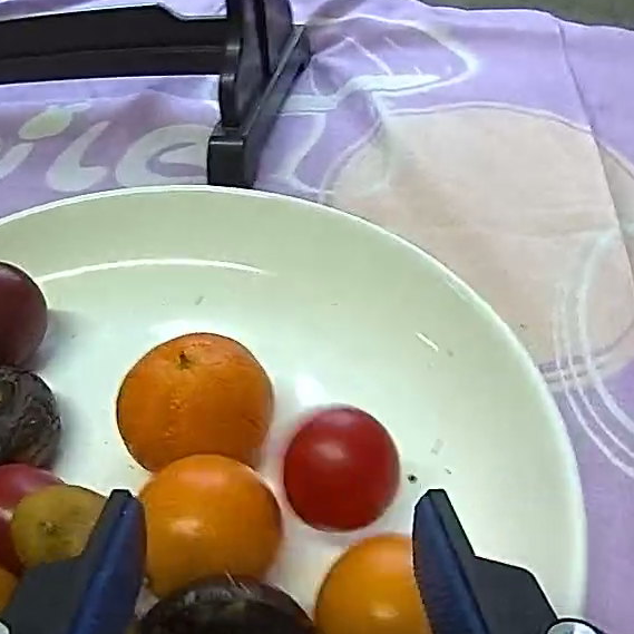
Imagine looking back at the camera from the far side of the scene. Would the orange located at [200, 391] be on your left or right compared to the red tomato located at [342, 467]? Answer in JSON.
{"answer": "right"}
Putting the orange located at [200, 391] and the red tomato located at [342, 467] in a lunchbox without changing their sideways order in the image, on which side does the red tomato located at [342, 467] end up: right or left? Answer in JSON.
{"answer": "right"}
